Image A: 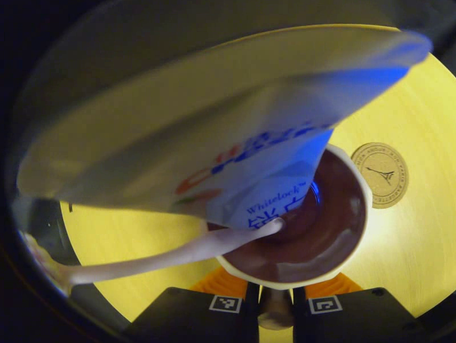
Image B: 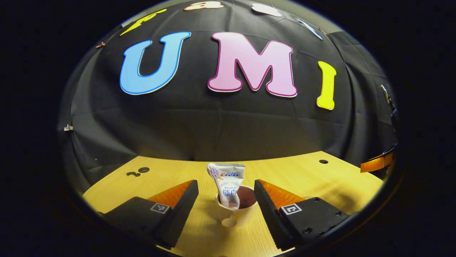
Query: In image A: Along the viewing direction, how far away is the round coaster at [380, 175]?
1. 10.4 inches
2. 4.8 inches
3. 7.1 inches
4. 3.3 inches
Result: 3
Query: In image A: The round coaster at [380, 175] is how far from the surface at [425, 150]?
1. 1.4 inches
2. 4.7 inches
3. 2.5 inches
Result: 2
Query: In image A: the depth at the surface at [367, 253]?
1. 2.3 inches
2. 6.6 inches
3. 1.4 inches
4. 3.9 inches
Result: 2
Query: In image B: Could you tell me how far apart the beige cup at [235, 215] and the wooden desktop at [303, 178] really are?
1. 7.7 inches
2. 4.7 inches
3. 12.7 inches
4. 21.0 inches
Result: 3
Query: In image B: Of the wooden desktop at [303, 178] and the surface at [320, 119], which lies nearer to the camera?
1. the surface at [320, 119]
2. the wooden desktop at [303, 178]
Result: 2
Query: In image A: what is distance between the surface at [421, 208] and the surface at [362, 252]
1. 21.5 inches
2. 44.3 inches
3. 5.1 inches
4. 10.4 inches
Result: 3
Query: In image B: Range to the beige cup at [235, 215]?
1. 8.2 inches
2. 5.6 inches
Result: 2
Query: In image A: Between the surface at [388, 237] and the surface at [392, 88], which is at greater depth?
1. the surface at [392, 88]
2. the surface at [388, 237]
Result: 1
